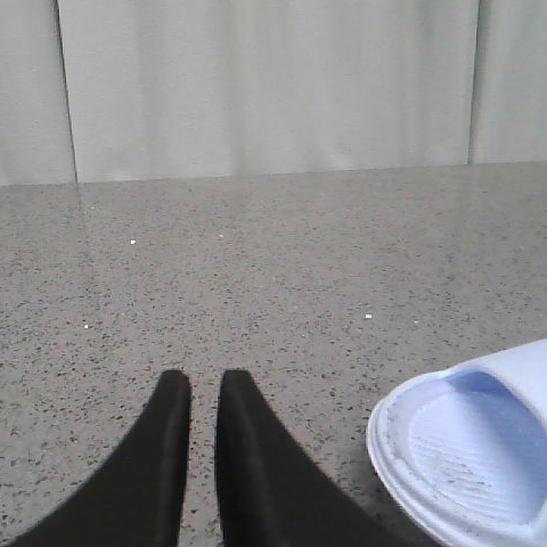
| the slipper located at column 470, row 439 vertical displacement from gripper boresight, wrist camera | down 63mm |
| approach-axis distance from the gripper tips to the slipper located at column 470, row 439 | 68mm |
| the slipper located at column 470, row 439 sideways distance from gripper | right 96mm |
